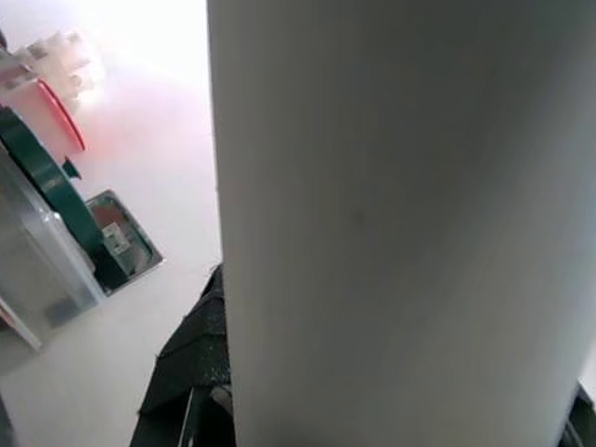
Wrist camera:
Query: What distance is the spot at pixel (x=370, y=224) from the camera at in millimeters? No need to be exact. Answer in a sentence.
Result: The scene depth at the spot at pixel (x=370, y=224) is 61 mm.
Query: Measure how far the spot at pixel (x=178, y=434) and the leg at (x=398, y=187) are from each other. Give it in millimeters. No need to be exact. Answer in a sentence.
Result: distance from the spot at pixel (x=178, y=434) to the leg at (x=398, y=187) is roughly 45 mm
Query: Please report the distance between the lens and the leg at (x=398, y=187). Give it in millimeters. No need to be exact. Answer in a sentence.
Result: The leg at (x=398, y=187) is at a depth of 58 mm.
